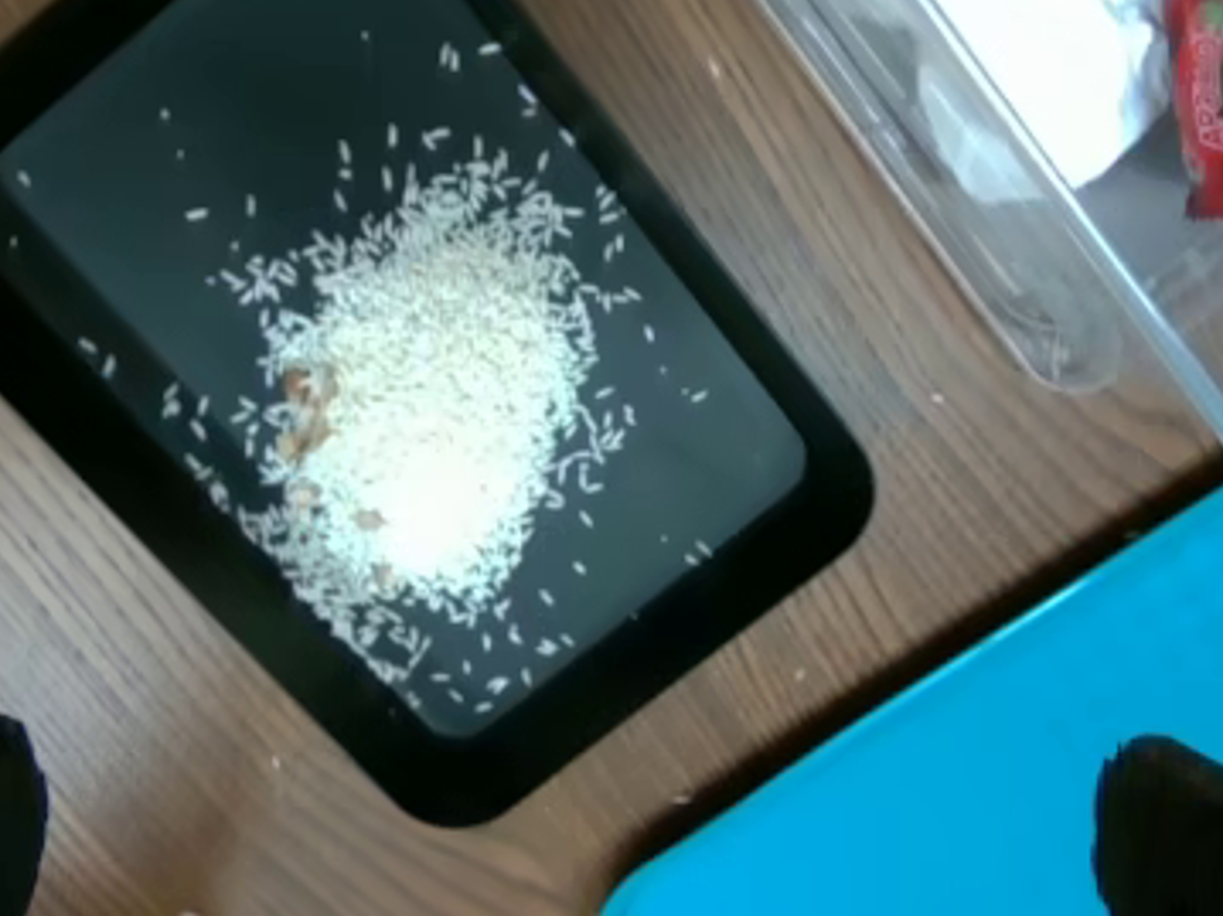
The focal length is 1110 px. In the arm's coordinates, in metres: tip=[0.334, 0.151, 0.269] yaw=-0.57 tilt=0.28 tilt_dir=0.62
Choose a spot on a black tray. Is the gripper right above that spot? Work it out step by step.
Black tray: at (175, 97)
Spot straight below the gripper: (487, 331)
Gap right in the image: about -0.096 m
Gap up in the image: about 0.074 m
Image right, in the arm's axes = (cos(yaw), sin(yaw)) = (cos(-0.57), sin(-0.57)) = (0.842, -0.540)
Image up, in the arm's axes = (-sin(yaw), cos(yaw)) = (0.540, 0.842)
Move = gap right * image right + gap up * image up = -0.096 * (0.842, -0.540) + 0.074 * (0.540, 0.842) = (-0.041, 0.114) m
New position = tip + move = (0.334, 0.151) + (-0.041, 0.114) = (0.293, 0.265) m
Distance to move = sqrt((-0.041)^2 + 0.114^2) = 0.121 m
Lined up (within 0.02 m)? 0.121 >= 0.02, so no
